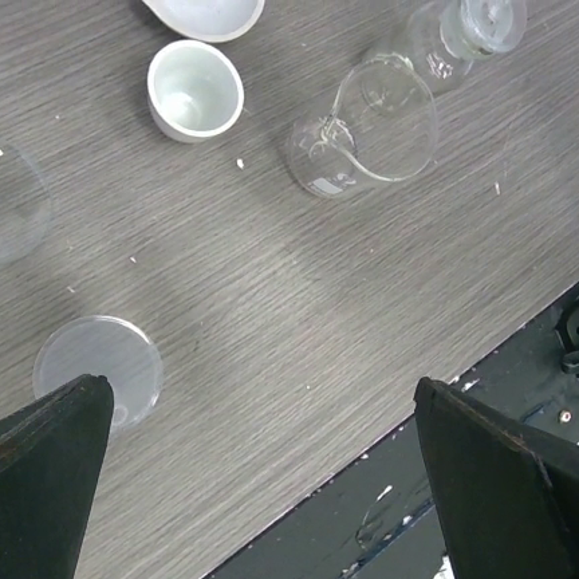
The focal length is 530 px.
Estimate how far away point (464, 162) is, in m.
0.35
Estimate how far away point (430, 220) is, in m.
0.34
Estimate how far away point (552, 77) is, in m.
0.38
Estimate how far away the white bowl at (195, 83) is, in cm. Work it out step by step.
Physical size ≈ 4.7 cm
Edge pixels: (195, 40), (195, 141)
Size in the image = 141 − 40 = 101 px
Distance = focal length × physical size ÷ size in the image = 530 × 4.7 ÷ 101 = 24.7 cm
